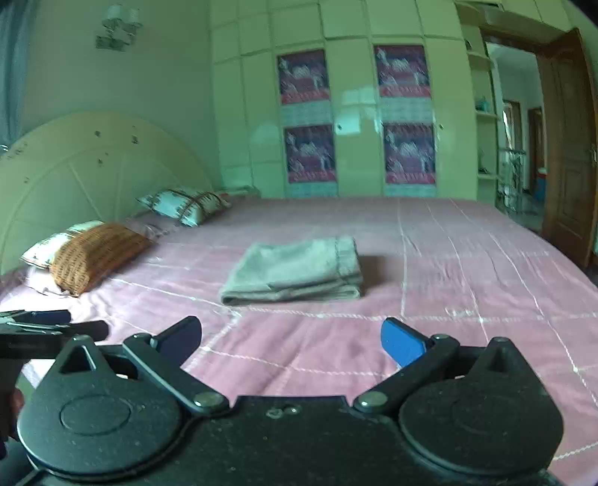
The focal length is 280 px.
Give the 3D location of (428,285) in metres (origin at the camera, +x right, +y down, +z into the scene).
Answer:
(0.287, 0.066, 0.546)

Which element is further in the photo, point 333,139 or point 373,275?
point 333,139

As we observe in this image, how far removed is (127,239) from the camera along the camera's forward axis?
2.878ft

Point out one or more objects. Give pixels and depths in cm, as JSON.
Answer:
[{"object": "headboard", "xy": [86, 172], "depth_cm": 104.1}]

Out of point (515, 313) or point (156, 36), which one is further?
point (156, 36)

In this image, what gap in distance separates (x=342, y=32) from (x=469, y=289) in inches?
78.63

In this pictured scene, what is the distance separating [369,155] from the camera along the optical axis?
6.215ft

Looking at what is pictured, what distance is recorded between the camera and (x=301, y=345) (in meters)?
0.417

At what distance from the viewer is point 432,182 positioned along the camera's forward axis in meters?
1.829

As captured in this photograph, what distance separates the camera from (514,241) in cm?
66.5

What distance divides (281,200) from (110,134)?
105.0 centimetres

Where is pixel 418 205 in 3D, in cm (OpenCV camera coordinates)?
(58.4, -22.9, 120.9)

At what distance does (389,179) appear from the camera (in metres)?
1.919

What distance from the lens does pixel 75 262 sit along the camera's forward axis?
673 millimetres

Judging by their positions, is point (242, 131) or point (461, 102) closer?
point (461, 102)

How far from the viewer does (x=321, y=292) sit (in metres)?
0.564

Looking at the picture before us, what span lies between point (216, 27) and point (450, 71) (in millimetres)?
1903

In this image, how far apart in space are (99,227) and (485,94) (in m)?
2.797
